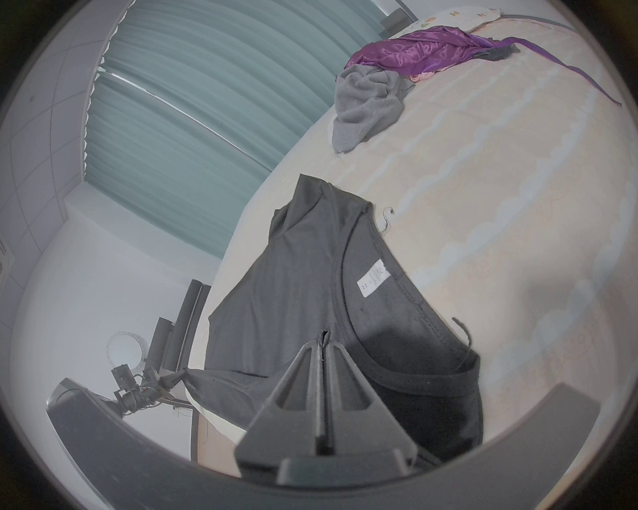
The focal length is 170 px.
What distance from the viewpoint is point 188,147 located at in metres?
1.20

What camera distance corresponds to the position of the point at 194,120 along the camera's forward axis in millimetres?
1038

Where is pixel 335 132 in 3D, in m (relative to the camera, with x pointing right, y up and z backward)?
(0.037, 0.265, -0.323)

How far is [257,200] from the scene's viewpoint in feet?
3.20

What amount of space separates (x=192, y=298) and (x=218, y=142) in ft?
6.06

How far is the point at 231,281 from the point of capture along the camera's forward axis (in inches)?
22.21

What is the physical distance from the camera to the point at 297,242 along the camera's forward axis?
295 mm

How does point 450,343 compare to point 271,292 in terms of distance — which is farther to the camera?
point 271,292

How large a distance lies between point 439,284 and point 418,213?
7.0 centimetres

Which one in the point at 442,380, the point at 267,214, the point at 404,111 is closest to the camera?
the point at 442,380

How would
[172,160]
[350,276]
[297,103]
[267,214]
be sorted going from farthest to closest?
[172,160] > [297,103] > [267,214] > [350,276]

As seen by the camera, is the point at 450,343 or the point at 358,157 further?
the point at 358,157

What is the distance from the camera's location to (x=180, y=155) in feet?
4.05

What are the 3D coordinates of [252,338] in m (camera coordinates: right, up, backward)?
(-0.113, -0.142, -0.264)

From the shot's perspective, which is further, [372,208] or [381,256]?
[372,208]

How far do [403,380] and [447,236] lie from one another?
10.8 centimetres

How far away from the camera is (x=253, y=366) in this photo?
22.3 centimetres

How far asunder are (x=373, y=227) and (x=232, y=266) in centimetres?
61.8

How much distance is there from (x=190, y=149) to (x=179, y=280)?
164.3cm

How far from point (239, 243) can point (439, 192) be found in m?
0.78

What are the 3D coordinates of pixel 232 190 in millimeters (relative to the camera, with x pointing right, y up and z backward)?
(-891, 670, -1596)

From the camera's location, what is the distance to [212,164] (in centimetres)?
136.9

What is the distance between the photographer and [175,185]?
146.0cm
